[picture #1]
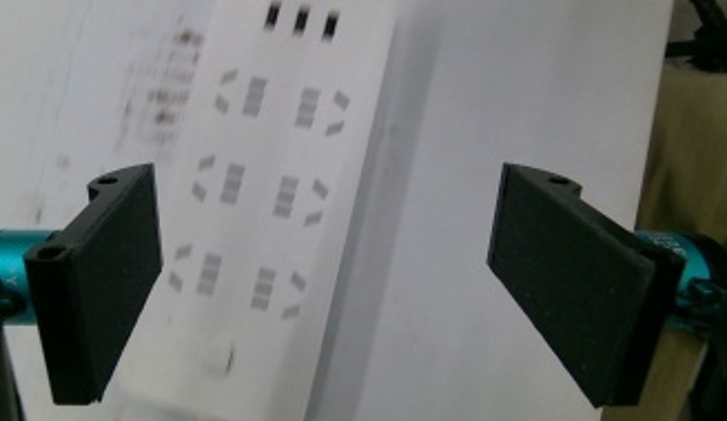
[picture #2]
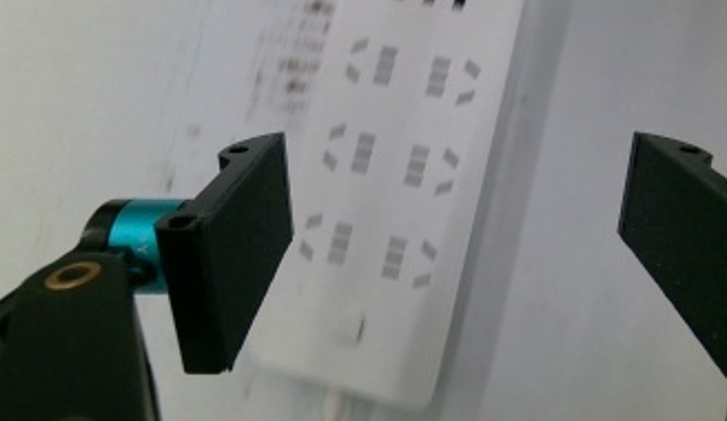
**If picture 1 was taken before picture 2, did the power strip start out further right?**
no

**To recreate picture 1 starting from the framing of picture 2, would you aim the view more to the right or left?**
right

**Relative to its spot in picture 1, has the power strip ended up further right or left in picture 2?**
right

